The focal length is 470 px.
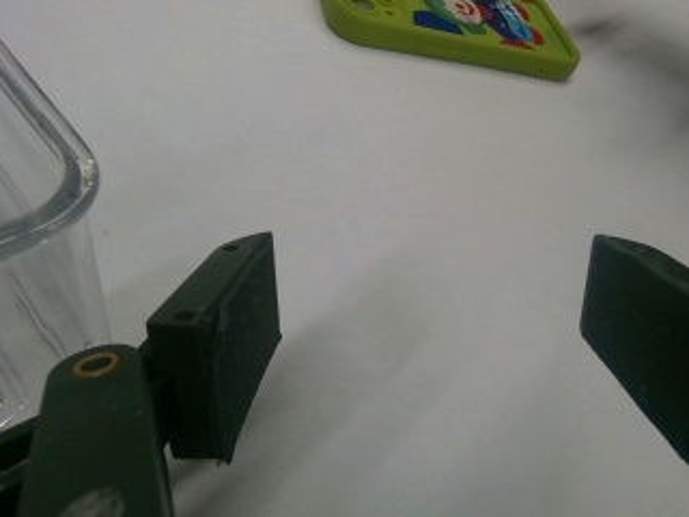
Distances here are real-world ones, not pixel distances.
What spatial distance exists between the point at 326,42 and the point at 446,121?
0.221ft

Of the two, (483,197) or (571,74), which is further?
(571,74)

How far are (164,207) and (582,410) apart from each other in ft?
0.490

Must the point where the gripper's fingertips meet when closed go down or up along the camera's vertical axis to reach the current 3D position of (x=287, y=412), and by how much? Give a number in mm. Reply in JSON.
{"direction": "down", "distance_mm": 38}

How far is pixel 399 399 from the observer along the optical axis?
13.4 cm

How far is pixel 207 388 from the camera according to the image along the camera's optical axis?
69 mm

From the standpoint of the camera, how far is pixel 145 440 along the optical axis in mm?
53

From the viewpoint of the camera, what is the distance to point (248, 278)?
0.083 metres

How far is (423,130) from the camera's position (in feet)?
0.669

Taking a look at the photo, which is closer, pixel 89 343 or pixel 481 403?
pixel 89 343

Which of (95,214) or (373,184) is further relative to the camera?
(373,184)

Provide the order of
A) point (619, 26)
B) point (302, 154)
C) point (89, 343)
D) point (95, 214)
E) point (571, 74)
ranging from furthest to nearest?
point (619, 26), point (571, 74), point (302, 154), point (95, 214), point (89, 343)

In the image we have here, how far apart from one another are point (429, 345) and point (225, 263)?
83mm

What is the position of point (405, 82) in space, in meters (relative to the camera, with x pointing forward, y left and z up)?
(0.219, -0.029, 0.083)

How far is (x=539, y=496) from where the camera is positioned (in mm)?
130

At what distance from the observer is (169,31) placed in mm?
192

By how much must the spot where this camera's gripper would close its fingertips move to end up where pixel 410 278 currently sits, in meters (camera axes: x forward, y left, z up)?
(0.048, -0.003, -0.005)

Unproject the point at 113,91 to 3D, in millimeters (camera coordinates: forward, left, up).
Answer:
(166, 79, 57)

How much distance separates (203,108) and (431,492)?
148mm

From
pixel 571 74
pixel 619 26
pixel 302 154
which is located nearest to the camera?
pixel 302 154

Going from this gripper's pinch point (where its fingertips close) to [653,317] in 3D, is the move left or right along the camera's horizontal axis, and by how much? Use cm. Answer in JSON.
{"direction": "right", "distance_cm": 3.3}

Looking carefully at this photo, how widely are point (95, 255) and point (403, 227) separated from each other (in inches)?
3.83

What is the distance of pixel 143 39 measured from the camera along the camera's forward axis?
0.607ft

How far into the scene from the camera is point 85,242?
0.436ft

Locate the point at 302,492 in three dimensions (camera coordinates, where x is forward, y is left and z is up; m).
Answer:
(0.114, 0.010, -0.057)

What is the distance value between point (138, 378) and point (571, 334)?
15.1cm

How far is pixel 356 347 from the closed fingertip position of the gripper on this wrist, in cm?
4.1
